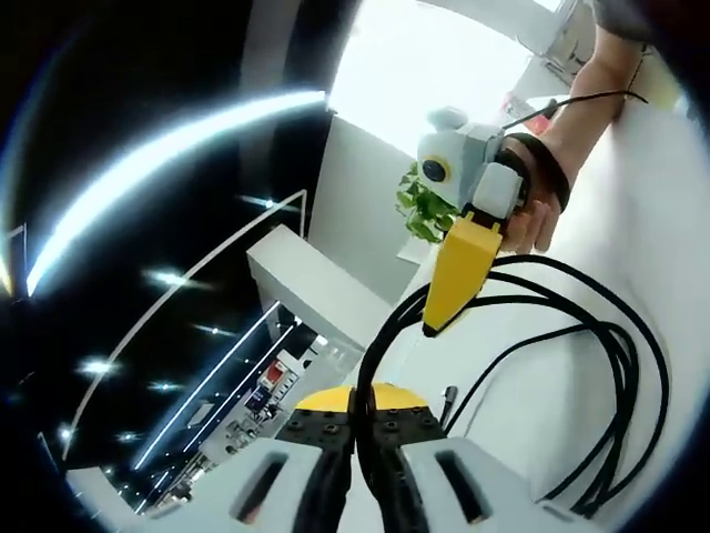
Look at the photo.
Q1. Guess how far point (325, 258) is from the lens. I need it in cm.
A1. Maybe 317.9 centimetres.

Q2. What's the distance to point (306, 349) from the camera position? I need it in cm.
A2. The depth is 353.8 centimetres.

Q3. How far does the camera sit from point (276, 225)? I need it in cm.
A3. 352.2 centimetres, roughly.

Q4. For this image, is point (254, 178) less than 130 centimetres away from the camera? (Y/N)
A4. N

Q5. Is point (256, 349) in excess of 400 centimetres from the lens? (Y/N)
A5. Y

